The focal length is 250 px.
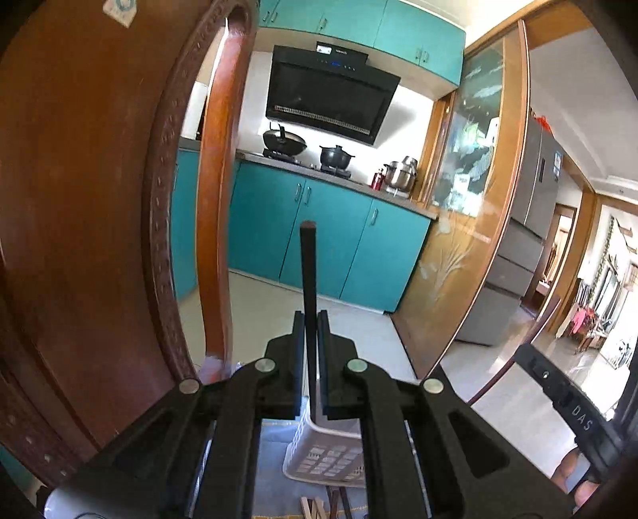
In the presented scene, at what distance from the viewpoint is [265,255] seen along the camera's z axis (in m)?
1.57

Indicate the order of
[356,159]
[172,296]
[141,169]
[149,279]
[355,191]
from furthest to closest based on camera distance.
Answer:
[356,159] → [355,191] → [172,296] → [149,279] → [141,169]

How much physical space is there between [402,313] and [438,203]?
78.8 cm

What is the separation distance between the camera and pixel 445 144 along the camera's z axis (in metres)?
1.49

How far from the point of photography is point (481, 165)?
1018mm

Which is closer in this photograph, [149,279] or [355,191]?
[149,279]

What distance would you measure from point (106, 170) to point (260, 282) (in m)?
1.58

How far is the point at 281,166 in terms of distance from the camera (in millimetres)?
1382

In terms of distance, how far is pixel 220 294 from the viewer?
270mm

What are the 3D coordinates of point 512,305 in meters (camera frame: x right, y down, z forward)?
(1.624, 0.374, 1.420)

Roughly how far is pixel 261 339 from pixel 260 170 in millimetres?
961

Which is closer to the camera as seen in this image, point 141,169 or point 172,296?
point 141,169

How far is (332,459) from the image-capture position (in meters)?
0.19

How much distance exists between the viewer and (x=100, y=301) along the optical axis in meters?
0.09

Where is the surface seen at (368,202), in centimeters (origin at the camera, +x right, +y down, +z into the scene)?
(36.1, -33.8, 143.3)

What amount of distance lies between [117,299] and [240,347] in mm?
999

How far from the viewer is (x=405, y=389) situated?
0.234ft

